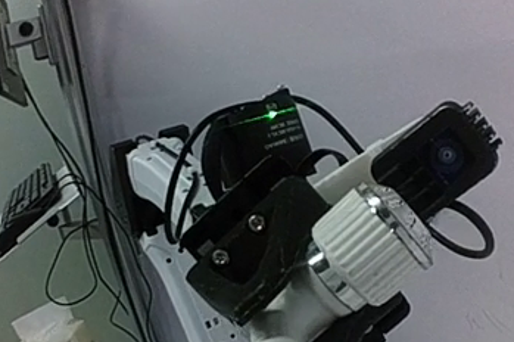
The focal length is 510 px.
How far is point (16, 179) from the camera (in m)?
1.28
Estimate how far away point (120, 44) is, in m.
0.68
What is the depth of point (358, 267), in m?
0.16
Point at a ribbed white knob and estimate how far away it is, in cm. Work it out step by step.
Position in the image: (373, 241)
Edge pixels: (325, 282), (410, 211)
Span in the image = √((410 - 325)² + (282 - 211)²) = 111 px
Actual span ≈ 3.8 cm
Depth = focal length · actual span / span in the image = 510 · 3.8 / 111 = 17.5 cm
